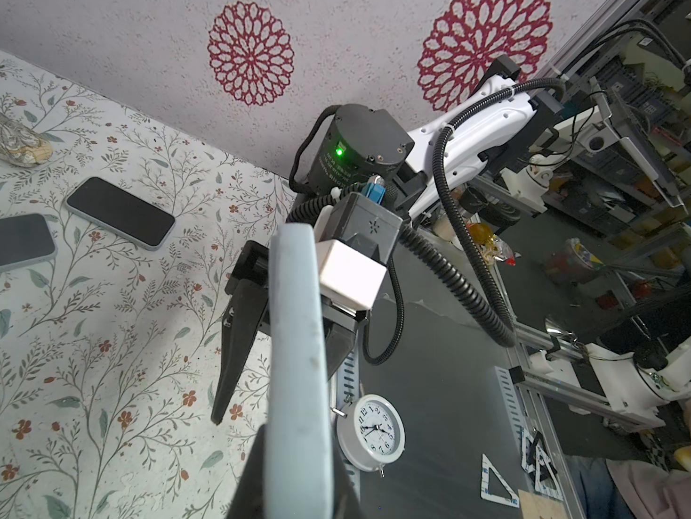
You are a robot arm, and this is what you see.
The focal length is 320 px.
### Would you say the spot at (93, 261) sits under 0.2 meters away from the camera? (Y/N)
N

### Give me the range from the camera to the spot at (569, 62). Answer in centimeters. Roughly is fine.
~61 centimeters

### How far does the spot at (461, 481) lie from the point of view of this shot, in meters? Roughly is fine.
~0.52 meters

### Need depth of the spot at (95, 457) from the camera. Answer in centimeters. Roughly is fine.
~30 centimeters

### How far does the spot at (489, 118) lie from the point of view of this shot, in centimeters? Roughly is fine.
~37 centimeters

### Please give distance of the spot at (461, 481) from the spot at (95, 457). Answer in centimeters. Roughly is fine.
~51 centimeters

